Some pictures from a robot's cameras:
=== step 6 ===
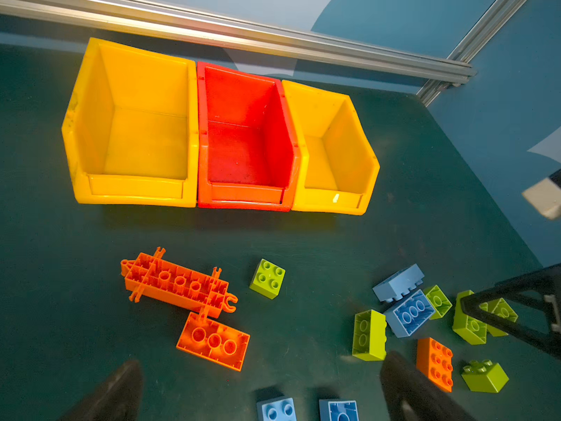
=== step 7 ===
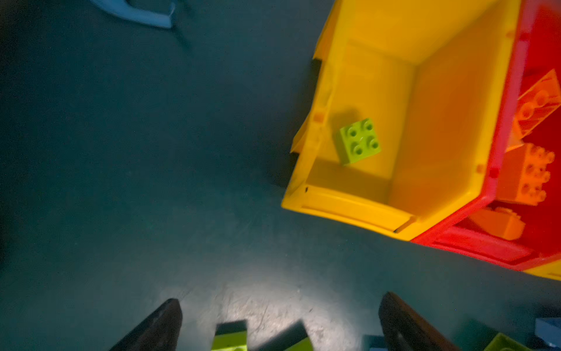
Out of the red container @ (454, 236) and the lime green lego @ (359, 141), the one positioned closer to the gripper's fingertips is the lime green lego.
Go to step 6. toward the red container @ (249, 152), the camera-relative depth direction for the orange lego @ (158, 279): farther
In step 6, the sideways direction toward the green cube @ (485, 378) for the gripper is right.
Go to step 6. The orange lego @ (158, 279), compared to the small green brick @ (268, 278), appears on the left side in the image.
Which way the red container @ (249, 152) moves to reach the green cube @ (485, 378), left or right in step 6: right.
